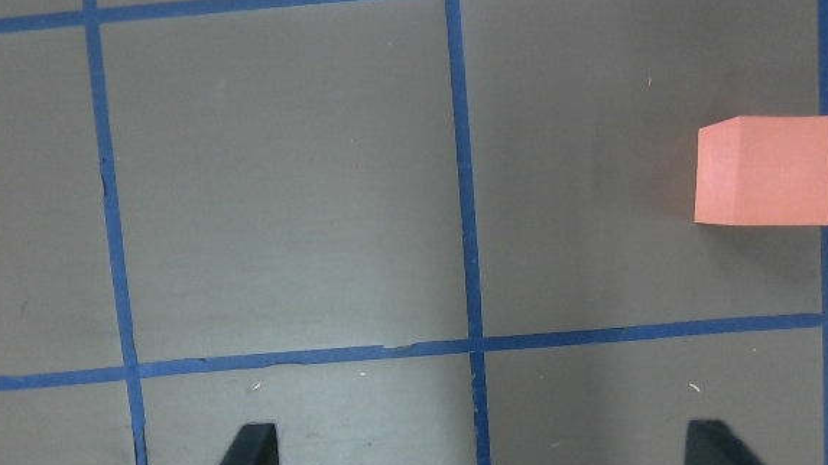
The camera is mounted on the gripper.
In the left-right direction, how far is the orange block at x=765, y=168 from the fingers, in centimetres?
17.8 centimetres right.
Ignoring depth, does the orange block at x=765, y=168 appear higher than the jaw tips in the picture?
Yes.
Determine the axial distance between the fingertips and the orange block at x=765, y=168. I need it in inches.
10.1 inches.
